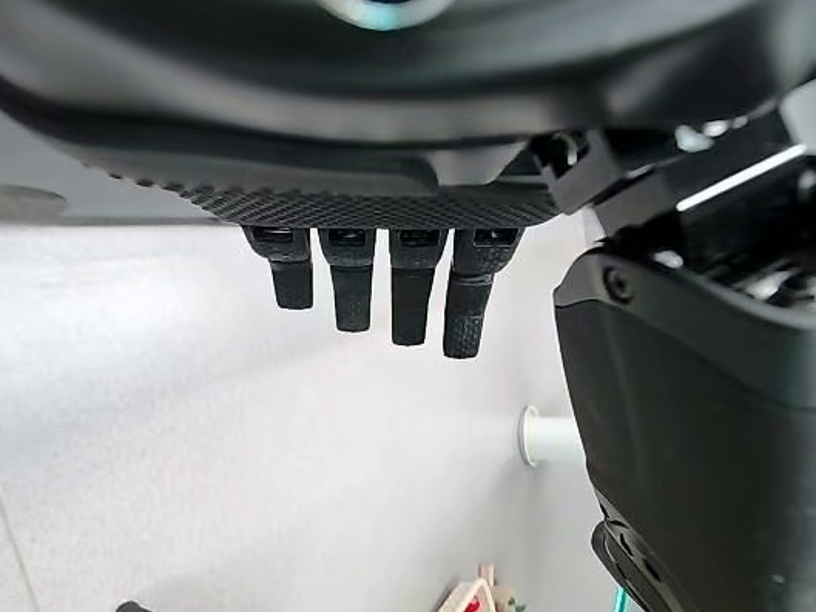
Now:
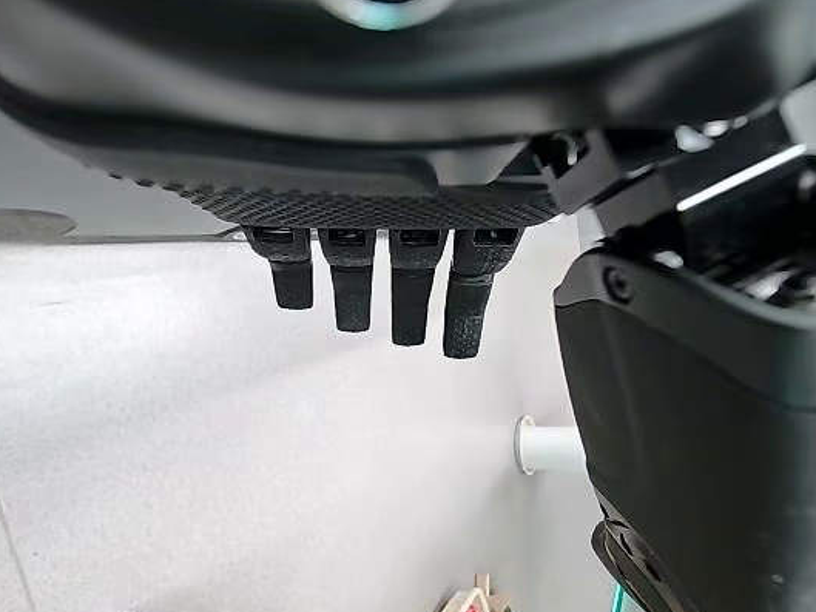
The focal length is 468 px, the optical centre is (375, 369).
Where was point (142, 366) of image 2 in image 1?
[140, 351]
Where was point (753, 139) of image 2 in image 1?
on the gripper
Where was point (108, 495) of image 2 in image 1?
[107, 482]
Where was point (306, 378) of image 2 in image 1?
[307, 366]
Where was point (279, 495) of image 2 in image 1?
[281, 484]
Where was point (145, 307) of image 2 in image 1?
[143, 292]
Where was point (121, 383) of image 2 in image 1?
[118, 368]
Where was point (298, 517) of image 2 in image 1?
[300, 506]
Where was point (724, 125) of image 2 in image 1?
on the gripper
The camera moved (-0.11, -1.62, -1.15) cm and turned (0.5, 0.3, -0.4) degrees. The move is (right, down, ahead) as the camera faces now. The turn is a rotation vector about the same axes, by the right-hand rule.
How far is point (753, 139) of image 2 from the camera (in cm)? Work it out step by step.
Match in image 1: it moves with the camera, so can't triangulate
Estimated depth ≈ 5.1 cm
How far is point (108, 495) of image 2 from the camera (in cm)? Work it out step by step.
Match in image 1: (107, 482)
Lens distortion: small
Without the rotation = (107, 482) rotated by (-0.5, -0.3, 0.4) degrees = (102, 485)
Shift in y = 485 - 495 = -10 px
Pixels from centre = 485 - 369 = 116 px
Depth = (focal length × move down - pixels from centre × move ahead) / shift = (468 × (-1.62) - 116 × (-1.15)) / (-10) = (-758.16 - (-133.4)) / (-10) = -624.76 / (-10) = 62.5 cm
